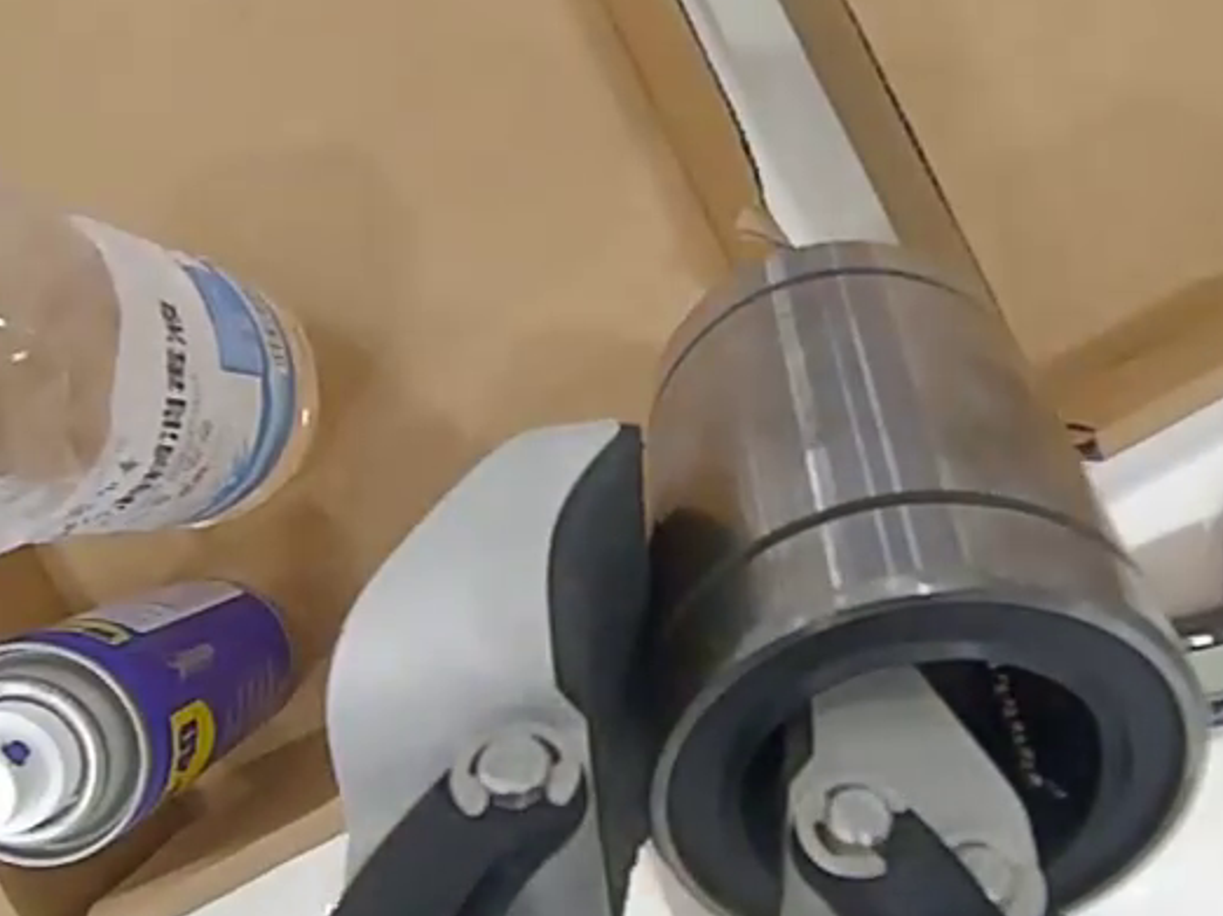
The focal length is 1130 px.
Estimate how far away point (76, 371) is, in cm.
17.5
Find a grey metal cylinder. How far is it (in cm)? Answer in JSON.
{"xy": [865, 486], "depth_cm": 11.4}
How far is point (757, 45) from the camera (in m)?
0.299
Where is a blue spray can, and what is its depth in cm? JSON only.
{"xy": [64, 734], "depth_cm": 20.1}
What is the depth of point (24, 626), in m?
0.279
